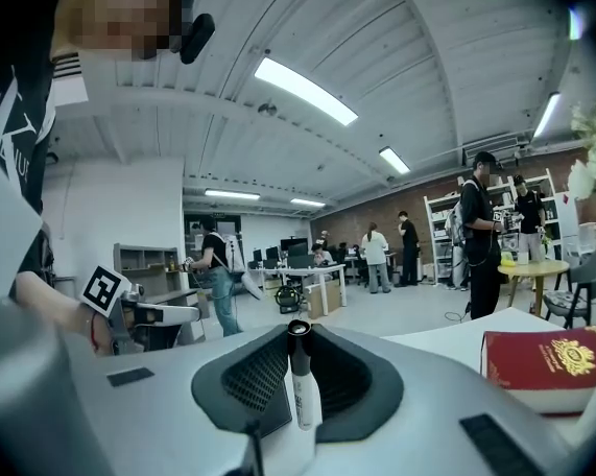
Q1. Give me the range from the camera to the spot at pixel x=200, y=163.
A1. The spot at pixel x=200, y=163 lies at roughly 252.8 cm from the camera.

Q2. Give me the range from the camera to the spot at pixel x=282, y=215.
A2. The spot at pixel x=282, y=215 lies at roughly 514.8 cm from the camera.

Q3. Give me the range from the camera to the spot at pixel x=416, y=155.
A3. The spot at pixel x=416, y=155 lies at roughly 278.4 cm from the camera.

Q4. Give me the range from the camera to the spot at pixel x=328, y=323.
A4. The spot at pixel x=328, y=323 lies at roughly 204.3 cm from the camera.

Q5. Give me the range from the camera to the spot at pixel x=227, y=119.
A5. The spot at pixel x=227, y=119 lies at roughly 174.7 cm from the camera.

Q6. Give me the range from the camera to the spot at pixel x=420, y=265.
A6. The spot at pixel x=420, y=265 lies at roughly 319.2 cm from the camera.

